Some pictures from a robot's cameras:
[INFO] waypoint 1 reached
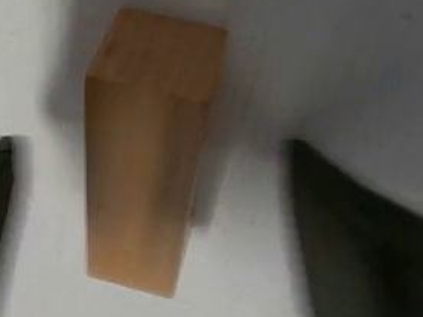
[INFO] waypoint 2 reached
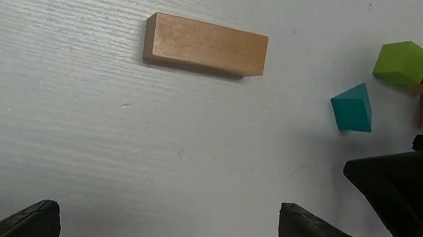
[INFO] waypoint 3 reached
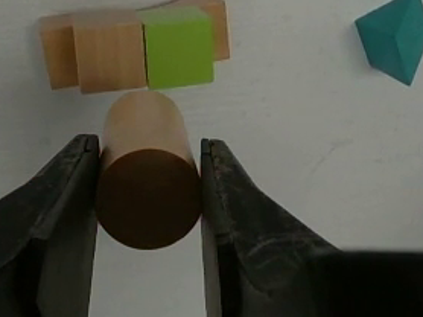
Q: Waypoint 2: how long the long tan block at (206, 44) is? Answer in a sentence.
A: Measured along its longest side, the long tan block at (206, 44) is about 7.8 cm.
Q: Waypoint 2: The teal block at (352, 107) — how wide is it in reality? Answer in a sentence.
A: The teal block at (352, 107) is roughly 2.7 cm across.
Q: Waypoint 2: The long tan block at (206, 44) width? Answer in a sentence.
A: Measured across, the long tan block at (206, 44) comes to 2.9 cm.
